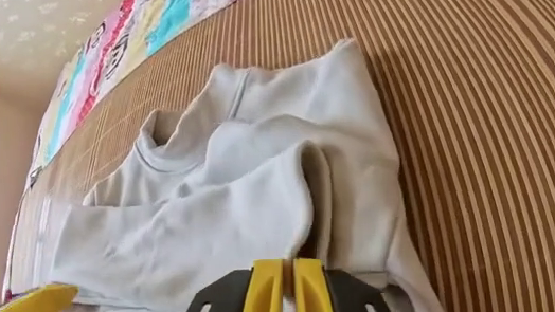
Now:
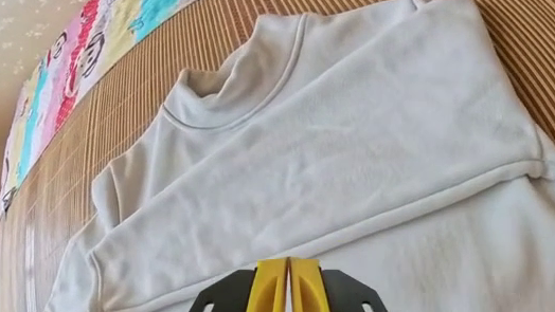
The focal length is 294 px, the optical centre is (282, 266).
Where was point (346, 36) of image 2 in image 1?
[280, 98]
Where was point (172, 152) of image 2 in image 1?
[136, 187]
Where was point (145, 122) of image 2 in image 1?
[131, 146]
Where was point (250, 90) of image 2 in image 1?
[192, 146]
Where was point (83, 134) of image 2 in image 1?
[92, 139]
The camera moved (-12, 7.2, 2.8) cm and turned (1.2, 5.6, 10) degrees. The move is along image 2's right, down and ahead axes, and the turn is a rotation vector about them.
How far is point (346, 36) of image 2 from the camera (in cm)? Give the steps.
Same point in image 1: (280, 98)
Lens distortion: too large to triangulate
Estimated depth ≈ 23.6 cm
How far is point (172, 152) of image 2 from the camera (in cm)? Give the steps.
Same point in image 1: (136, 187)
Lens distortion: too large to triangulate
Estimated depth ≈ 32.1 cm
